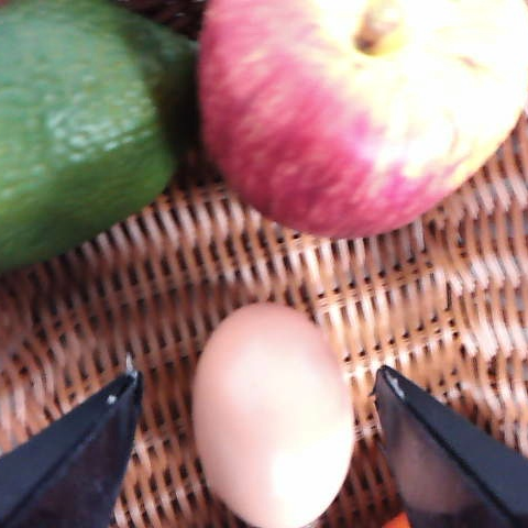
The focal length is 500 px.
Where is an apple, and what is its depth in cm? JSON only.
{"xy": [351, 112], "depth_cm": 8.8}
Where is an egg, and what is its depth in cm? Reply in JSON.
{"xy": [273, 407], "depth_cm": 12.3}
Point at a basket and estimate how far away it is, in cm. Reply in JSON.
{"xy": [475, 299], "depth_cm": 15.6}
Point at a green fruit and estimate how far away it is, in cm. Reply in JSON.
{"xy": [47, 114], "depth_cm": 10.2}
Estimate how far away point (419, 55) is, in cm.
8.8
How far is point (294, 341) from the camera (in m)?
0.13
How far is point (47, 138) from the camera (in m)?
0.10
